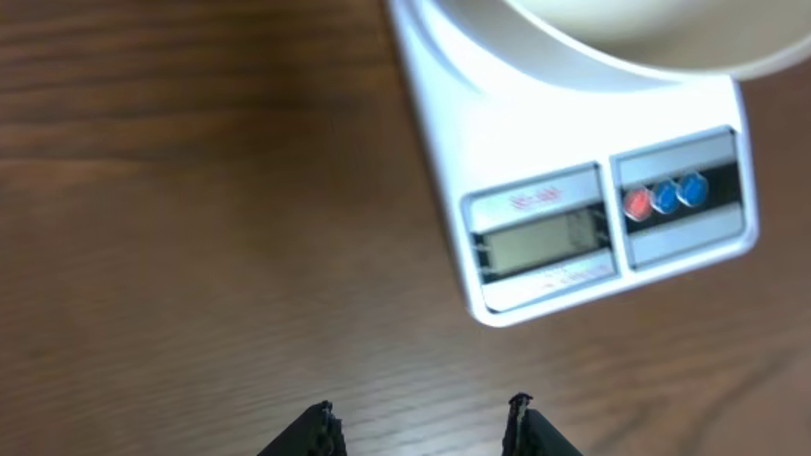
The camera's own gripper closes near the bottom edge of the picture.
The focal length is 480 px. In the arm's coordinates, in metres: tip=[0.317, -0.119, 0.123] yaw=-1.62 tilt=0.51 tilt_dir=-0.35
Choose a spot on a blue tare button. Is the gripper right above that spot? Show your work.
Blue tare button: pixel (693, 186)
Where the gripper would land: (377, 344)
Offset right in the picture ≈ 0.148 m
Offset up in the picture ≈ 0.076 m
Picture right, in the arm's axes = (cos(yaw), sin(yaw)) = (cos(-1.62), sin(-1.62)) = (-0.049, -0.999)
Picture up, in the arm's axes = (-sin(yaw), cos(yaw)) = (0.999, -0.049)
Move = offset right · picture right + offset up · picture up = 0.148 · (-0.049, -0.999) + 0.076 · (0.999, -0.049) = (0.069, -0.152) m
Target = tip + move = (0.317, -0.119) + (0.069, -0.152) = (0.386, -0.271) m
Distance to move = √(0.069² + (-0.152)²) = 0.167 m
Lined up (within 0.02 m)? 0.167 ≥ 0.02, so no
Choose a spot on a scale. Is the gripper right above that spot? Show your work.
Scale: pixel (591, 152)
Where the gripper would land: (377, 344)
Offset right in the picture ≈ 0.094 m
Offset up in the picture ≈ 0.089 m
Picture right, in the arm's axes = (cos(yaw), sin(yaw)) = (cos(-1.62), sin(-1.62)) = (-0.049, -0.999)
Picture up, in the arm's axes = (-sin(yaw), cos(yaw)) = (0.999, -0.049)
Move = offset right · picture right + offset up · picture up = 0.094 · (-0.049, -0.999) + 0.089 · (0.999, -0.049) = (0.084, -0.098) m
Target = tip + move = (0.317, -0.119) + (0.084, -0.098) = (0.401, -0.217) m
Distance to move = √(0.084² + (-0.098)²) = 0.129 m
Lined up (within 0.02 m)? 0.129 ≥ 0.02, so no
